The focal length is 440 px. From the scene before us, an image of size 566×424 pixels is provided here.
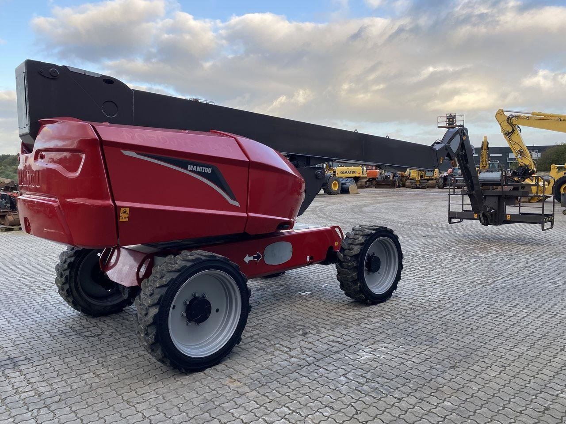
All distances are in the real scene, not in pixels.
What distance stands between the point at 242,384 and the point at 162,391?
585 mm

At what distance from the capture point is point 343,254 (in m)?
5.10

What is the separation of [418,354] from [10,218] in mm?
12614

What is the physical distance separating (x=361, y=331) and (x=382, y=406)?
4.68 feet

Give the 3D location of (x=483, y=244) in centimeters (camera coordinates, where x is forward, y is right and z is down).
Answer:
(967, 444, 71)

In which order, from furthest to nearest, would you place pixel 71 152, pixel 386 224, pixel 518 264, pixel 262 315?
pixel 386 224, pixel 518 264, pixel 262 315, pixel 71 152

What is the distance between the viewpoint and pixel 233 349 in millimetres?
3969

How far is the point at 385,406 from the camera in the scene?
9.84ft

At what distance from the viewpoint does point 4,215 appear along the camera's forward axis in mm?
13109

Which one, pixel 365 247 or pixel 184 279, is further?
pixel 365 247

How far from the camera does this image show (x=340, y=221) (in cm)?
1436

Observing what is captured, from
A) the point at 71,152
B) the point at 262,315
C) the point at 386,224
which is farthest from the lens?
the point at 386,224

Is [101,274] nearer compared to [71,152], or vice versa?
[71,152]

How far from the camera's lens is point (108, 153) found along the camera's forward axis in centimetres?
312

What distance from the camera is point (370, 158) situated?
19.5 ft

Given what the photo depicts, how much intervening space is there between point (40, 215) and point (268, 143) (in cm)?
235

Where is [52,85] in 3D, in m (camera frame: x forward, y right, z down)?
(3.37, -1.78, -0.98)

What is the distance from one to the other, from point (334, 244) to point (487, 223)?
5850 mm

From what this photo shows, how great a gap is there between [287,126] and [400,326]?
251 cm

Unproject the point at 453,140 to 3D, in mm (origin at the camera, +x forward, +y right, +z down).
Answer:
(7566, 2952, -1240)

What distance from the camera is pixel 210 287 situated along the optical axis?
379cm

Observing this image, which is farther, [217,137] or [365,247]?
[365,247]

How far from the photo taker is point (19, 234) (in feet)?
37.8
